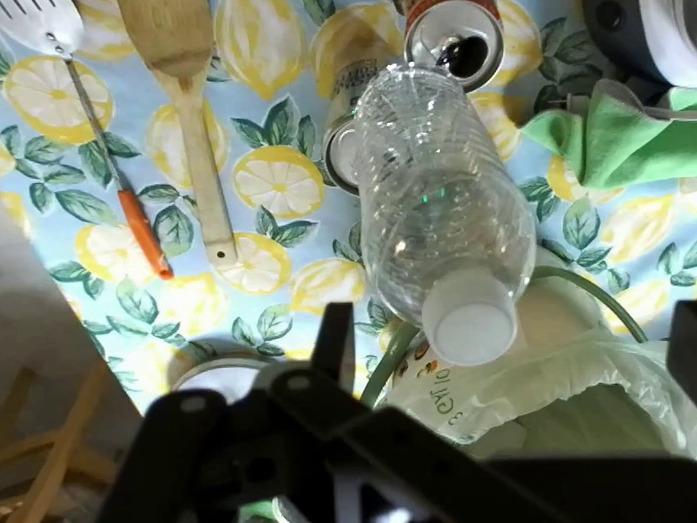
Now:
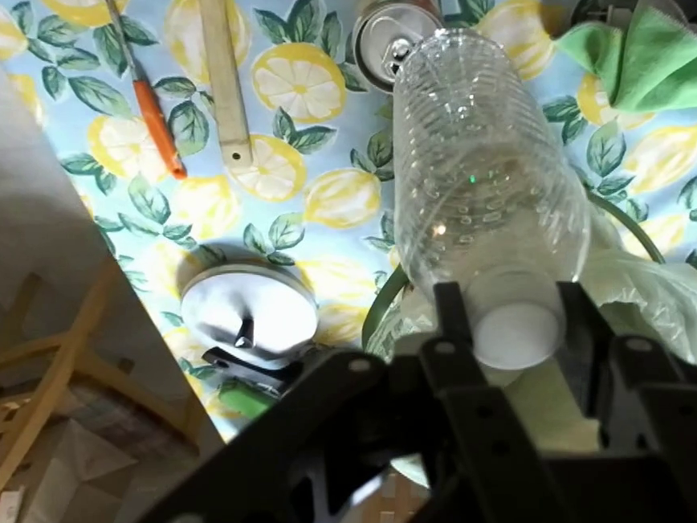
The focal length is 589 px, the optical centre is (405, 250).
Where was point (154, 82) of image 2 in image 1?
[138, 190]
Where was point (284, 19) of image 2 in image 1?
[261, 125]
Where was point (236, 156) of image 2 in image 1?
[221, 254]
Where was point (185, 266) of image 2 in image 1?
[176, 363]
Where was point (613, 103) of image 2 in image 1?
[582, 181]
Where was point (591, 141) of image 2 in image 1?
[565, 217]
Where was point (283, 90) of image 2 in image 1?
[264, 189]
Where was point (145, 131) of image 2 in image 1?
[131, 236]
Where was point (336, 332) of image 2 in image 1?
hidden
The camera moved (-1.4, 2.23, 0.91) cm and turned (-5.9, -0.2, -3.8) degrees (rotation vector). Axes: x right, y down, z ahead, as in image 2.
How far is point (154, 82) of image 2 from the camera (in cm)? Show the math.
Same point in image 1: (138, 190)
Lens distortion: small
Without the rotation = (138, 190) rotated by (5.9, 0.2, 3.8) degrees = (142, 110)
Shift in y = 110 - 82 = 28 px
Pixels from centre = 110 - 250 = -140 px
Depth = (focal length * move down - pixels from centre * move ahead) / shift = (589 * 2.23 - (-140) * 0.91) / 28 = (1313.47 - (-127.4)) / 28 = 1440.87 / 28 = 51.5 cm
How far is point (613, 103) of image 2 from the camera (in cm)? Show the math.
Same point in image 1: (582, 181)
Lens distortion: small
Without the rotation = (582, 181) rotated by (5.9, 0.2, 3.8) degrees = (593, 131)
Shift in y = 131 - 103 = 28 px
Pixels from centre = 131 - 250 = -119 px
Depth = (focal length * move down - pixels from centre * move ahead) / shift = (589 * 2.23 - (-119) * 0.91) / 28 = (1313.47 - (-108.29)) / 28 = 1421.76 / 28 = 50.8 cm
